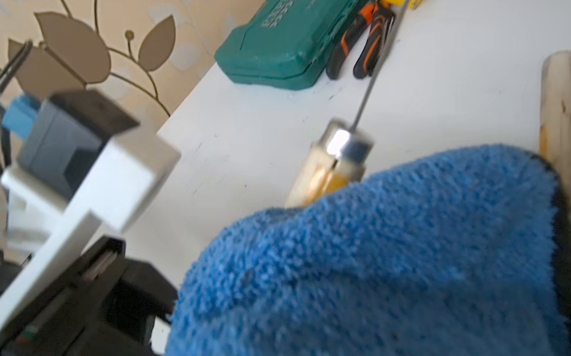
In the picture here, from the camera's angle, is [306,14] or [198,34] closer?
[306,14]

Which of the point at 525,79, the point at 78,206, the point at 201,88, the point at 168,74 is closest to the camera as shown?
the point at 78,206

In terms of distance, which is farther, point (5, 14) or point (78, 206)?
point (5, 14)

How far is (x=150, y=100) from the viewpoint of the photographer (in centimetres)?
63.2

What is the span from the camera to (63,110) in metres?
0.103

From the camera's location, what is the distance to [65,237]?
110 millimetres

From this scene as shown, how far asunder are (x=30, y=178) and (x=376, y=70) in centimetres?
36.0

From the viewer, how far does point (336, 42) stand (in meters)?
0.433

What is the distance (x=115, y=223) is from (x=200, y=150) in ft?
1.270

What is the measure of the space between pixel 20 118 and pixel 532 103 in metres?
0.351

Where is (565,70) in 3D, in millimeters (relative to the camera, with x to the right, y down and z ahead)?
(216, -80, 291)

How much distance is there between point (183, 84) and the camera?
0.663 m

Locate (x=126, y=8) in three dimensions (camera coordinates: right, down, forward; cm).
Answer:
(-28.9, -28.8, 54.9)

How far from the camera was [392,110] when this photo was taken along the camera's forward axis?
0.359m

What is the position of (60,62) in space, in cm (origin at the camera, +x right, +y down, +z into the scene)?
(-38.8, -18.6, 50.8)

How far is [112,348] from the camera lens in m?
0.122

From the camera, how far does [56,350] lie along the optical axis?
111mm

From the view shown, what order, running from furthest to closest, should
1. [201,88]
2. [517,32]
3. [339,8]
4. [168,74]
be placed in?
[168,74], [201,88], [339,8], [517,32]

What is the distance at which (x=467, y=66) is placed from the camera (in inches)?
13.60

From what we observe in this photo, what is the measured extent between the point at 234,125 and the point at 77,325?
0.377m

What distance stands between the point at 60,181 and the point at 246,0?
690 millimetres

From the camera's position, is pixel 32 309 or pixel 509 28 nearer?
pixel 32 309

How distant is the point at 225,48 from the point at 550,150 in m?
0.408
